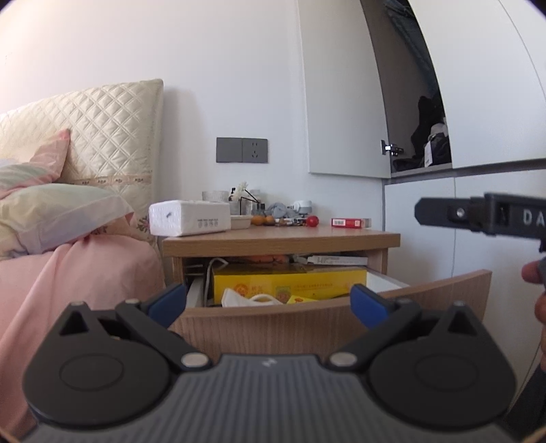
Q1. closest to cam between the white mask near (242, 300) and the red cigarette box near (351, 222)?
A1. the white mask

Q2. Estimate how far from the lens the yellow box near (290, 281) is.
A2. 15.7 in

Q3. Depth-wise, how much farther is the point at (157, 287) than the white tissue pack near (189, 218)?
A3. 4.2 in

Q4. At what distance from the camera does the red ball near (312, 222) appear?
A4. 25.1 in

Q5. Which is nearer to the camera, would you say: the point at (450, 74) or the point at (392, 214)?
A5. the point at (450, 74)

Q6. Report the depth value at the point at (229, 417).
A6. 1.6 in

